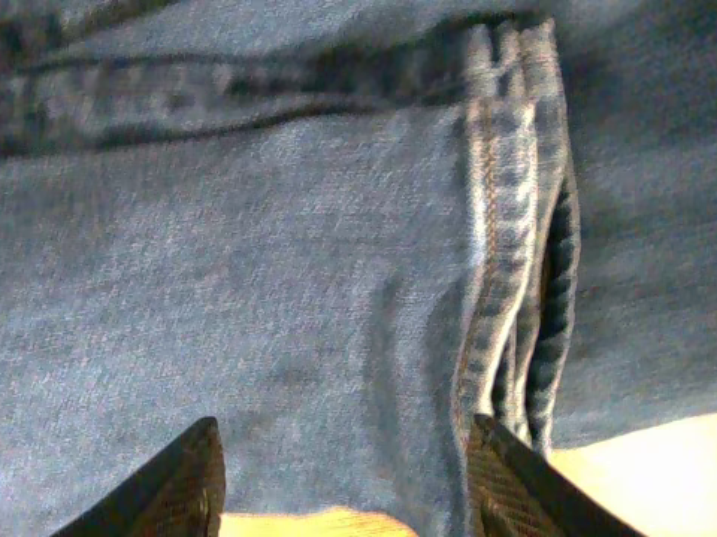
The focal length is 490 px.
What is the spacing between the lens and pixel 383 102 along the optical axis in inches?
6.13

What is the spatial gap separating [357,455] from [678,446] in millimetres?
137

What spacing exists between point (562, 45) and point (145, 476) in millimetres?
162

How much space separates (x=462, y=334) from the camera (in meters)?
0.155

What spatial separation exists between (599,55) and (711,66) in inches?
1.34

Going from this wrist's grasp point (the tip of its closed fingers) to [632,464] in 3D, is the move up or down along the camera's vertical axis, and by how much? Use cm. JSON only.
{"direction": "down", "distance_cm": 5.1}

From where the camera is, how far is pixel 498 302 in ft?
0.497

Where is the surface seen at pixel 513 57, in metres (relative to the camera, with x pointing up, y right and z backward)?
(0.065, 0.048, -0.150)

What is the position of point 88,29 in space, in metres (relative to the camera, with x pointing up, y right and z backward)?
(0.076, -0.085, -0.150)

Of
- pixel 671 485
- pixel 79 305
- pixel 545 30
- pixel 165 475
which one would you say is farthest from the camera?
pixel 671 485

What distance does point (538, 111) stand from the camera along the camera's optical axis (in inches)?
5.94

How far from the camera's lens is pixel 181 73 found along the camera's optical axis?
155mm

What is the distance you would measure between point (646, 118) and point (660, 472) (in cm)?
15.2

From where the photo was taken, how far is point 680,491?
0.214 metres

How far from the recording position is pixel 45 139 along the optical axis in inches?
6.07

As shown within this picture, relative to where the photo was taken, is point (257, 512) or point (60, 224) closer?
point (60, 224)

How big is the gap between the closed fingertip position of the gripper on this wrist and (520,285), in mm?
82

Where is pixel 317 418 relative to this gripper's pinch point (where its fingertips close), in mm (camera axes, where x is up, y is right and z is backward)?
(-25, -13, -94)

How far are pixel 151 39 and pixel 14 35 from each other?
0.043 m

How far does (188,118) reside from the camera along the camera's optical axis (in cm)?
15.8

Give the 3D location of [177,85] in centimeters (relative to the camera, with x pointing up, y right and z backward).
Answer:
(5.9, -5.9, -15.5)

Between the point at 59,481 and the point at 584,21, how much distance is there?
24.9 cm

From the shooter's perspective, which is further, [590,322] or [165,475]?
[590,322]

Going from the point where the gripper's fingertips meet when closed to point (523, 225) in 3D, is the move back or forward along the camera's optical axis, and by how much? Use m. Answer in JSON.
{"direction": "forward", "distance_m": 0.051}

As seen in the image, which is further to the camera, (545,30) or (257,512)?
(257,512)

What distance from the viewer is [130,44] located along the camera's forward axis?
0.153 m

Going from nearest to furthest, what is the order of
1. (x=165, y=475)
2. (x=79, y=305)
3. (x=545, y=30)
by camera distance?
1. (x=165, y=475)
2. (x=545, y=30)
3. (x=79, y=305)
